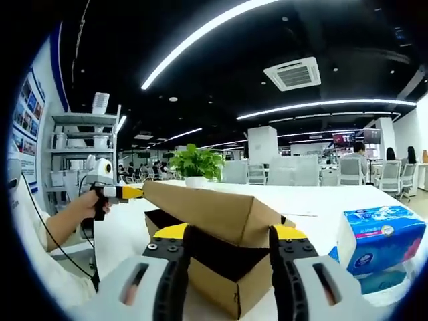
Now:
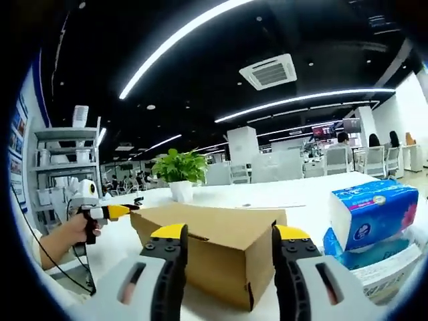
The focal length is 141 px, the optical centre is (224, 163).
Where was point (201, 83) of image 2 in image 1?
[225, 80]
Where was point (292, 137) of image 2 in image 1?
[312, 141]
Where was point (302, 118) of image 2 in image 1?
[324, 122]
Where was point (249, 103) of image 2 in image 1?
[271, 103]
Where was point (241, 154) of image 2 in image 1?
[259, 153]
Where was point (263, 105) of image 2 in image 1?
[286, 107]
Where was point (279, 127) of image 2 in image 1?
[300, 130]
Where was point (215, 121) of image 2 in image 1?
[237, 118]
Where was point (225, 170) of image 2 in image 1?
[242, 168]
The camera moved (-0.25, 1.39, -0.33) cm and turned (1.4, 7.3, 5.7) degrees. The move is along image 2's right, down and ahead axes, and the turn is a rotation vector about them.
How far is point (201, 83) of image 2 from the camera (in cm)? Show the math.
Match in image 1: (225, 80)
Lens distortion: too large to triangulate
Estimated depth ≈ 250.9 cm
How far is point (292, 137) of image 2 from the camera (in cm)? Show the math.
Match in image 1: (312, 141)
Lens distortion: too large to triangulate
Estimated depth ≈ 508.8 cm
